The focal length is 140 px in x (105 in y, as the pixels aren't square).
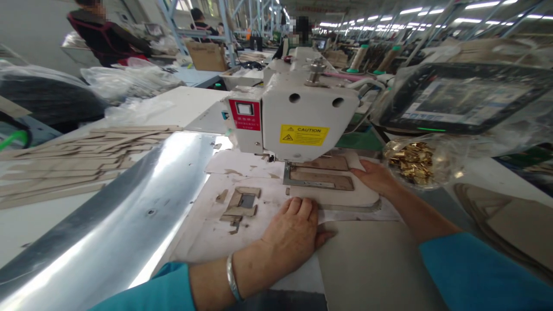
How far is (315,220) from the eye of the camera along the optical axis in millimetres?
238

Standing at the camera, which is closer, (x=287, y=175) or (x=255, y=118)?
(x=255, y=118)

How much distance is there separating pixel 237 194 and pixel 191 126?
0.417 meters

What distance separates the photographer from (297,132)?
18.8 cm

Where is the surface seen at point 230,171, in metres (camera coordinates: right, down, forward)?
(-0.123, 0.050, 0.346)

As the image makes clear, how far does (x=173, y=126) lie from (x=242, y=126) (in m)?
0.475

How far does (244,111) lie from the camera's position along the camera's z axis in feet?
0.553

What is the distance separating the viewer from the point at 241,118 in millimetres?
182

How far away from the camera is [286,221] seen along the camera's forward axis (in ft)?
0.733

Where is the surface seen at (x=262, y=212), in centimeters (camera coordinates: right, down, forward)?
(-3.4, 14.8, 27.7)

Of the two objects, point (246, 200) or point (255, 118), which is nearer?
point (255, 118)

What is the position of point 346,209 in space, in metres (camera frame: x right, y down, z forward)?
(0.144, 0.150, 0.293)

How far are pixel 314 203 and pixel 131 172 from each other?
48.4 cm

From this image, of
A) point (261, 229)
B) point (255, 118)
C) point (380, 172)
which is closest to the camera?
point (255, 118)

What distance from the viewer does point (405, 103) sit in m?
0.252

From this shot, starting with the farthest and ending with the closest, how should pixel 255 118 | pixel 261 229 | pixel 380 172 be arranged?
1. pixel 380 172
2. pixel 261 229
3. pixel 255 118

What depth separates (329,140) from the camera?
0.195 metres

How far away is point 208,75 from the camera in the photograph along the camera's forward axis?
129.3 centimetres

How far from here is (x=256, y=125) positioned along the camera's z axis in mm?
190

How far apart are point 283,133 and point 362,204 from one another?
0.909ft

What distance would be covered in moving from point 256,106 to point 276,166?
0.787 feet

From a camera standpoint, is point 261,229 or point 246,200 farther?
point 246,200

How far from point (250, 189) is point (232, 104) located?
232mm
